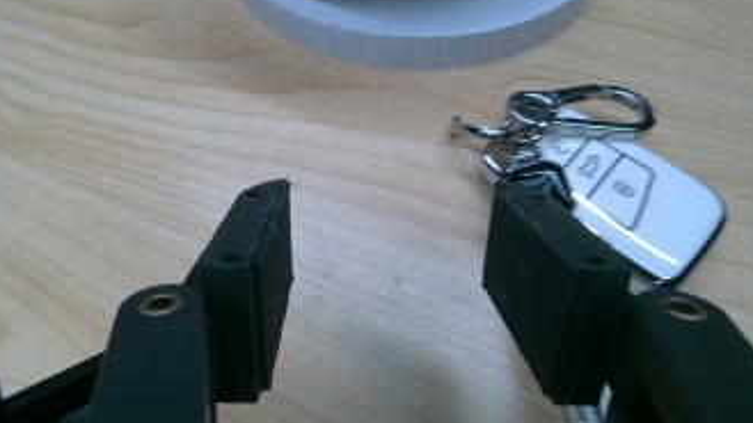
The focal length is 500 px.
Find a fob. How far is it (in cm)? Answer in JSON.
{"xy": [648, 209], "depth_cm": 14.2}
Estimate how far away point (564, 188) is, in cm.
13.5
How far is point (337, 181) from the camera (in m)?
0.16
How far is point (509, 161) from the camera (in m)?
0.14
